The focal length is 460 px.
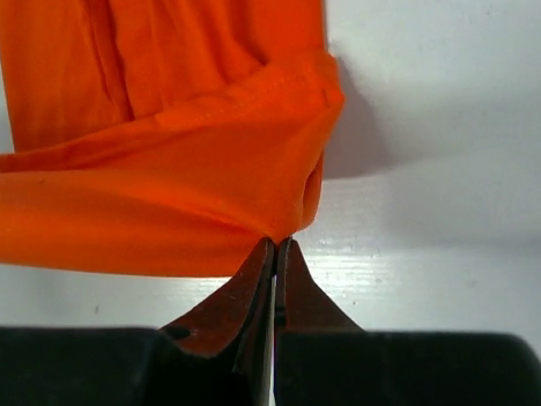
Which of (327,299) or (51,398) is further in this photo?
(327,299)

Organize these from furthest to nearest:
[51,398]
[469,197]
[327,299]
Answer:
[469,197] → [327,299] → [51,398]

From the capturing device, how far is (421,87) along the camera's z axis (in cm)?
21.8

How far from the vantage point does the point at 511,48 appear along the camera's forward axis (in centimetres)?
20.0

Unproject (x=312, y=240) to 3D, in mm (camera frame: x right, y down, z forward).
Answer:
(24, 20, 251)

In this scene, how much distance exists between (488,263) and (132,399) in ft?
0.72

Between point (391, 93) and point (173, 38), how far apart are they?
0.12 m

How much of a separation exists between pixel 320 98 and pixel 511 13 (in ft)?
0.32

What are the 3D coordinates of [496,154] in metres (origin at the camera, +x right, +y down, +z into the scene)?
(0.107, -0.023, 0.209)

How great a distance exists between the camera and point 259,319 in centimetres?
8.5

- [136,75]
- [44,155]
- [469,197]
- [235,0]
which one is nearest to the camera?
[469,197]

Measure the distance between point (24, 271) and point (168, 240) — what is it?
23.5cm

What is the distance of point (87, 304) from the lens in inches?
12.70

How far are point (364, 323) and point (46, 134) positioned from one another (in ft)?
0.78

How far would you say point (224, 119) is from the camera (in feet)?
0.83

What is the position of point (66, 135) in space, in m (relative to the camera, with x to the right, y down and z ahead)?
(-0.133, -0.044, 0.302)

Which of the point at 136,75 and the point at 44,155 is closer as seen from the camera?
the point at 136,75

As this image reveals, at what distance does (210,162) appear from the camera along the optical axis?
24.5 centimetres

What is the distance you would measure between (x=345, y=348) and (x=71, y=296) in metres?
0.33

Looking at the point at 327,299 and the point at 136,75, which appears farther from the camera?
the point at 136,75

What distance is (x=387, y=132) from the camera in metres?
0.23

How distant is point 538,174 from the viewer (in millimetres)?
203

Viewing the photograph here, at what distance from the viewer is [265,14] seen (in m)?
0.24
